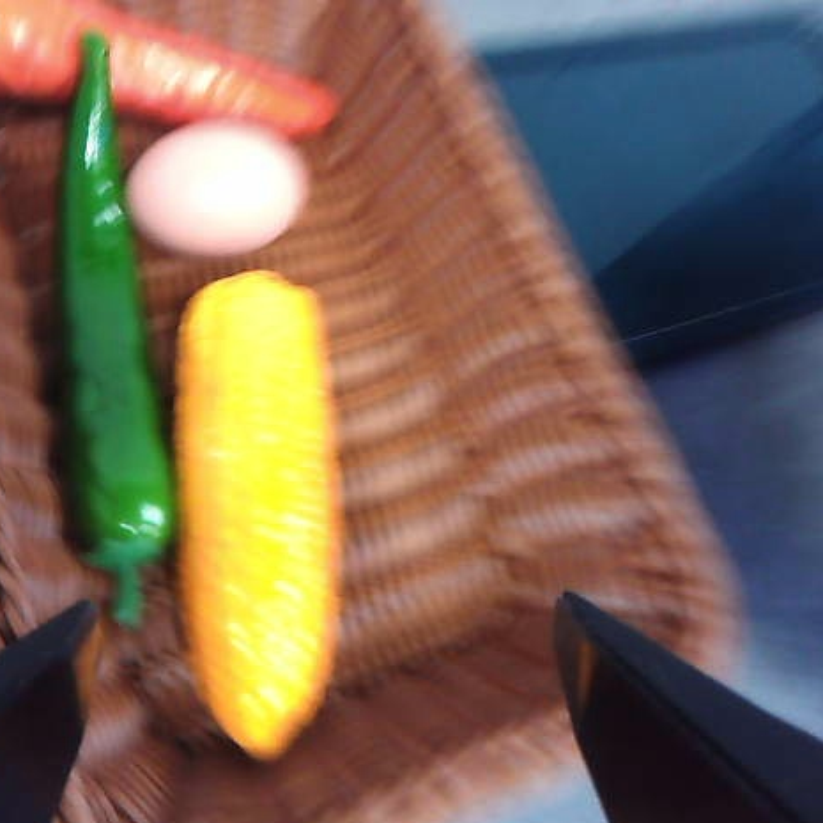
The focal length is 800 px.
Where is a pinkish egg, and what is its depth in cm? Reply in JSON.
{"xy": [216, 186], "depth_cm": 27.0}
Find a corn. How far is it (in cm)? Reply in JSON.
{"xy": [253, 496], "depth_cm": 23.0}
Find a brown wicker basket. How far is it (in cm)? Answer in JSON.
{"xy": [494, 445], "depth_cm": 28.5}
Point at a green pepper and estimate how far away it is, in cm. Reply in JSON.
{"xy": [114, 407], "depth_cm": 24.1}
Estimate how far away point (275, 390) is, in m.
0.240
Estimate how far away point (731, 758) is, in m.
0.077
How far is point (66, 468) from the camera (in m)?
0.235
